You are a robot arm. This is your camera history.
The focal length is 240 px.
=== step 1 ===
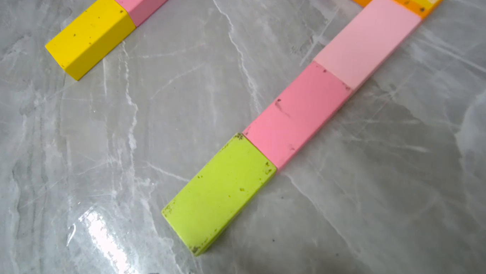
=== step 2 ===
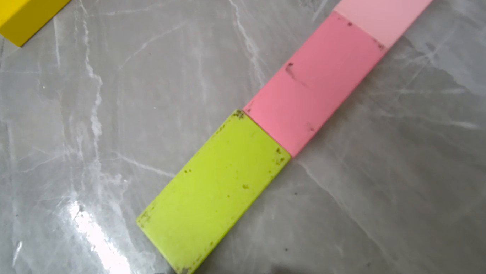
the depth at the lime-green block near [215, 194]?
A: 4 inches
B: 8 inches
A: 4 inches
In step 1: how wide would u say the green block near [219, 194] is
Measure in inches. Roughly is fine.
1 inch
